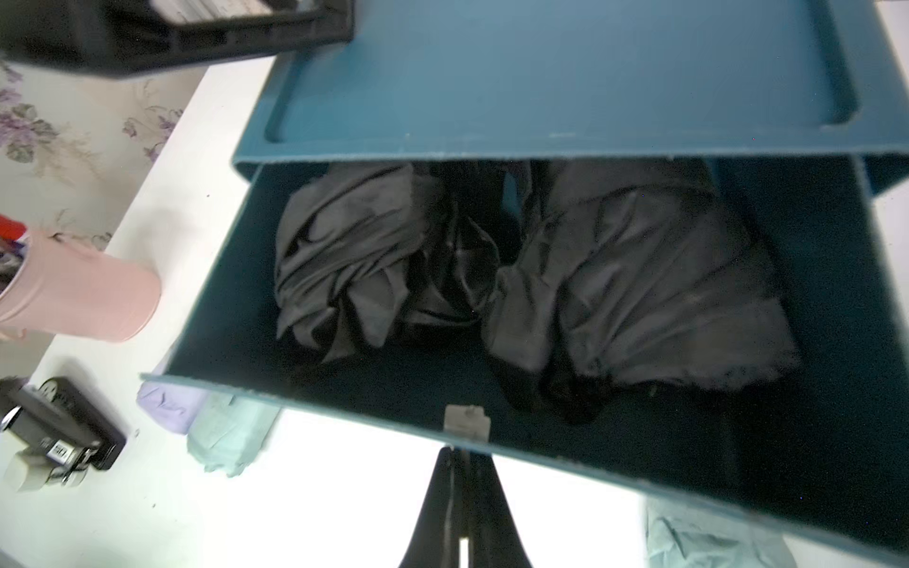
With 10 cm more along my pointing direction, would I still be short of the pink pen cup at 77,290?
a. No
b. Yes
b.
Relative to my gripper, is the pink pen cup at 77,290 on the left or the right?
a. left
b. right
a.
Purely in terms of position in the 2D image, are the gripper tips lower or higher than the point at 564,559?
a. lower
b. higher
b.
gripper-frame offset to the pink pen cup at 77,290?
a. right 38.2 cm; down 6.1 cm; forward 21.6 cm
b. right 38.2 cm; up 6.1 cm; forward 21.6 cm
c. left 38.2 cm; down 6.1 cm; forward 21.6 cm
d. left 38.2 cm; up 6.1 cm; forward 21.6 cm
c.
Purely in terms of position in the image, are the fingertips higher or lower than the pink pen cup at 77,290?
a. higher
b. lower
b.
